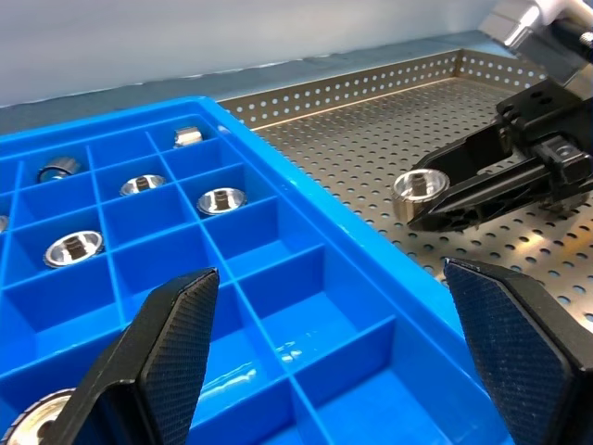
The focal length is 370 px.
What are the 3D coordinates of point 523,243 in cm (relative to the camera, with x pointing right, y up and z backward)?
(15.6, -1.3, -25.1)

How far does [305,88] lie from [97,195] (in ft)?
1.01

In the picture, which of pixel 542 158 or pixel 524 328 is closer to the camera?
pixel 524 328

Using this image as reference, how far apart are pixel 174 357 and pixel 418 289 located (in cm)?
9.6

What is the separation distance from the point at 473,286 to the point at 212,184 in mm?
191

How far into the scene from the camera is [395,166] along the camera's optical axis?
1.172ft

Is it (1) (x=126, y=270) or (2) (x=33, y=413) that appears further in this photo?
(1) (x=126, y=270)

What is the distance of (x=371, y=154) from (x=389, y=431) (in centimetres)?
28.2

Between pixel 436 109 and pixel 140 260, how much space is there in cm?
41.7

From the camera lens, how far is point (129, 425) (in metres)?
0.06

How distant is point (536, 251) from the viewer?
0.24 metres

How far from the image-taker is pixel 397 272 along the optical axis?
14.6 centimetres

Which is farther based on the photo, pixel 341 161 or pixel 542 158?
pixel 341 161

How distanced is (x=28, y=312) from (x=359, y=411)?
16.8cm

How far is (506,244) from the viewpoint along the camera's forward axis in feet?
0.82

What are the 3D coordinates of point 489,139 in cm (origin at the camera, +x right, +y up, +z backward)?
(12.7, 5.7, -23.9)

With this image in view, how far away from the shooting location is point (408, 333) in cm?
14.5

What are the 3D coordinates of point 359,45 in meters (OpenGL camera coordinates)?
(0.119, 0.343, -0.693)

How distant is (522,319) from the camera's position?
0.230 feet

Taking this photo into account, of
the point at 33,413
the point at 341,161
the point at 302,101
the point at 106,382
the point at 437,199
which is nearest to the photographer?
the point at 106,382

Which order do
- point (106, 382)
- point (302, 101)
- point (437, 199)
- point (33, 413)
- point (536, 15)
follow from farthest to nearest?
1. point (302, 101)
2. point (437, 199)
3. point (536, 15)
4. point (33, 413)
5. point (106, 382)

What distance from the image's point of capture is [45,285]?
0.582 feet

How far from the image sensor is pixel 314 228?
19.2cm
